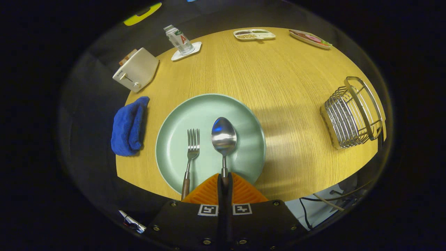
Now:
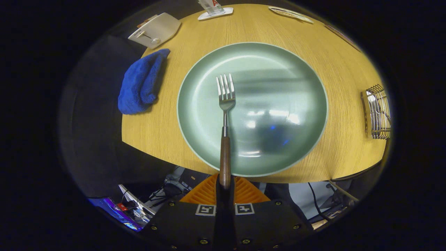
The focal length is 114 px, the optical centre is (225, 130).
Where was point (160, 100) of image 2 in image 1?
[145, 146]
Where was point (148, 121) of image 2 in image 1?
[138, 162]
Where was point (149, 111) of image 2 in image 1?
[137, 155]
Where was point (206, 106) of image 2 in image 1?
[178, 155]
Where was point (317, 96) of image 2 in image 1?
[262, 137]
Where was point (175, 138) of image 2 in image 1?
[160, 178]
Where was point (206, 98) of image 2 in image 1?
[177, 148]
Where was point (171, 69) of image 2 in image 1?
[151, 119]
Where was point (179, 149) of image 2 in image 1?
[164, 187]
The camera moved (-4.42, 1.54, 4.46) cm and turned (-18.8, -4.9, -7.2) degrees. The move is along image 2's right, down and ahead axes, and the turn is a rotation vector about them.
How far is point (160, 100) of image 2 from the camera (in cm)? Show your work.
Same point in image 1: (145, 146)
Lens distortion: too large to triangulate
Depth by eye ≈ 21.3 cm
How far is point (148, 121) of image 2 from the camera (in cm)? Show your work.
Same point in image 1: (138, 162)
Lens distortion: too large to triangulate
Depth by eye ≈ 23.1 cm
